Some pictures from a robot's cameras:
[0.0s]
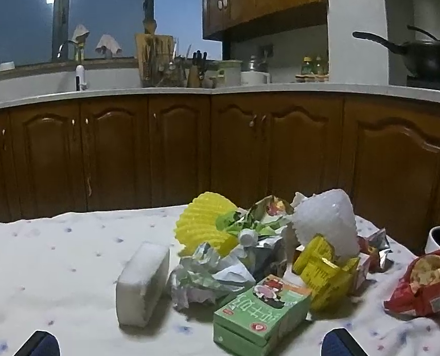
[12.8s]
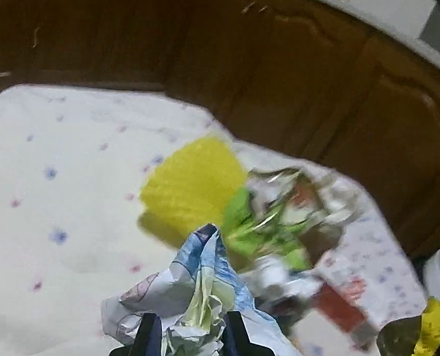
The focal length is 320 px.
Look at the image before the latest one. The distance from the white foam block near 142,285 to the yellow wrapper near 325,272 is 6.5 inches.
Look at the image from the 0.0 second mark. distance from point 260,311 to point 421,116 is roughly 30.9 inches
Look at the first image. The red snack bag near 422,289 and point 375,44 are 47.6 inches apart.
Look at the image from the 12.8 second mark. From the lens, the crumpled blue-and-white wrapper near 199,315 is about 4.3 inches away.
